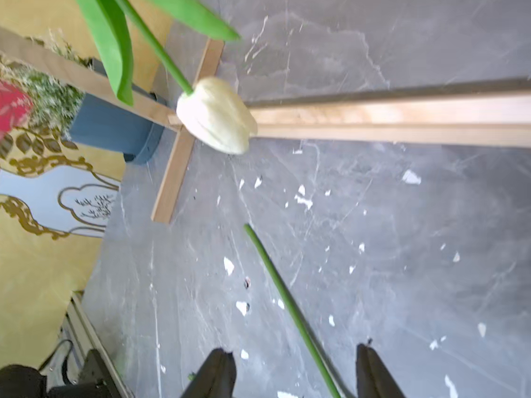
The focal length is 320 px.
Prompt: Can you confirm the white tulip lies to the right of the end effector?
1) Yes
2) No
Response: 2)

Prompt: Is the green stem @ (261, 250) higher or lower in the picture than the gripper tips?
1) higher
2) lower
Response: 1)

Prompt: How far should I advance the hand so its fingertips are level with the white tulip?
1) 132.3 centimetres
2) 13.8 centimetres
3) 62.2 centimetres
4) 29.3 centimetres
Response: 2)

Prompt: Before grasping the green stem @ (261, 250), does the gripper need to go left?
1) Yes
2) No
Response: 1)

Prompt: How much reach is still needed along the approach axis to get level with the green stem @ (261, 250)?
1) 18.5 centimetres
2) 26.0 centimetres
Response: 1)

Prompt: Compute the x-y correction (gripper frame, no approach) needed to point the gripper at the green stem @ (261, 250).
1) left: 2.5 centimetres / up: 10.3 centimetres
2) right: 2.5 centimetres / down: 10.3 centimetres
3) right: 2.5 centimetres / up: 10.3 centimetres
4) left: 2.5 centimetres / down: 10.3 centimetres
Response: 4)

